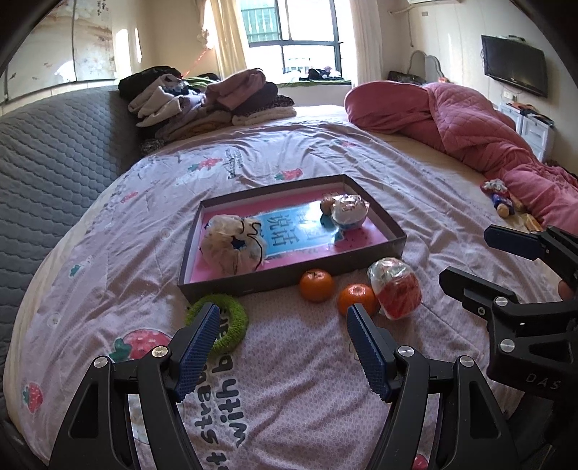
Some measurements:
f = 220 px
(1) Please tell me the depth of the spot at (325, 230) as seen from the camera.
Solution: 344 millimeters
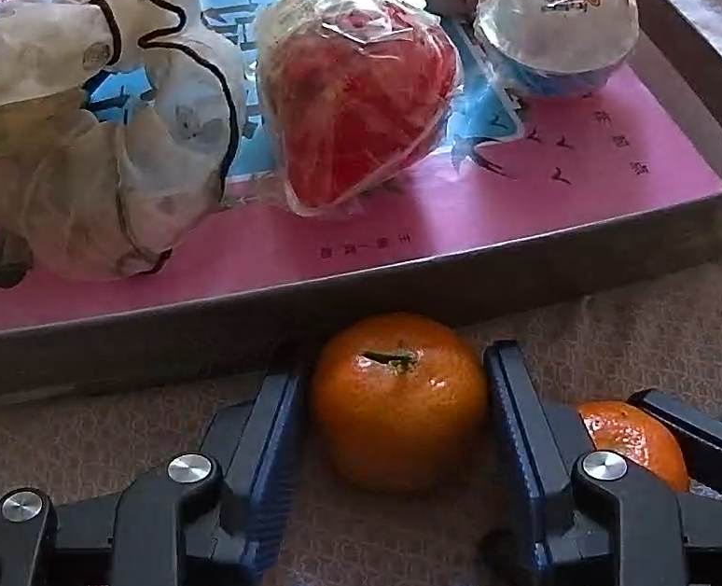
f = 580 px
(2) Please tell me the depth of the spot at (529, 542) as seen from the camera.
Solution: 77 millimeters
